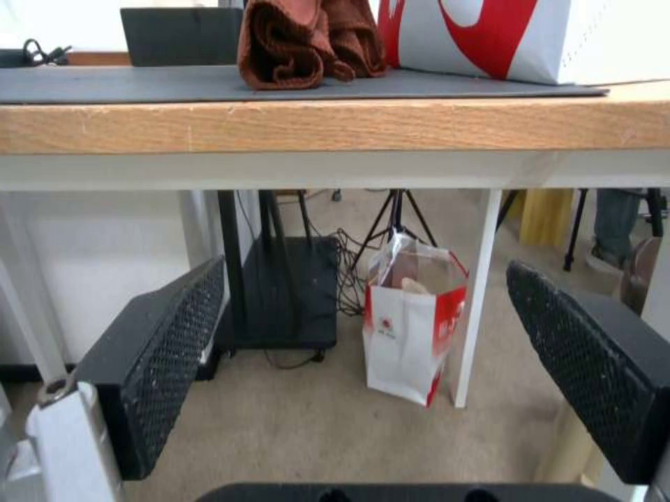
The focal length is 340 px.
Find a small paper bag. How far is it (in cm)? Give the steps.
Pixel: (412, 328)
Endpoints: (365, 301), (454, 331)
Span in pixels = sqrt((454 - 365)**2 + (331 - 301)**2) = 94 px
Real span ~ 27.7 cm
Distance from the camera = focal length * real span / span in pixels = 340 * 27.7 / 94 = 100.2 cm
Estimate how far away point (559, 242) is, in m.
1.82
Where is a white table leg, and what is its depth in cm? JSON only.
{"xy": [474, 293], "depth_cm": 94.4}
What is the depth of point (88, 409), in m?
0.06
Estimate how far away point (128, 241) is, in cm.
102.2
